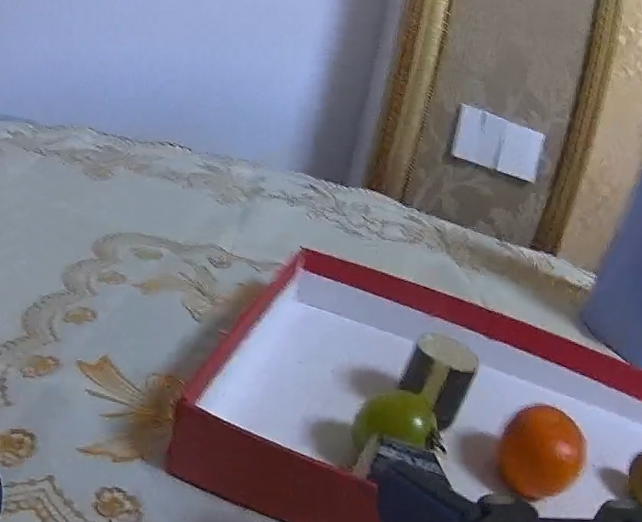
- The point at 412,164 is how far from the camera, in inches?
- about 36.6 in
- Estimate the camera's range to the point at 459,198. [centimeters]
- about 96.5 cm
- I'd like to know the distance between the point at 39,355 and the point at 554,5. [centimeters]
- about 97.6 cm
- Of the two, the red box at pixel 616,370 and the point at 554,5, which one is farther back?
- the point at 554,5
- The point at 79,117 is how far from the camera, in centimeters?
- about 88.3 cm
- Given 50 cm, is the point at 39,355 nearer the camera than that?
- yes
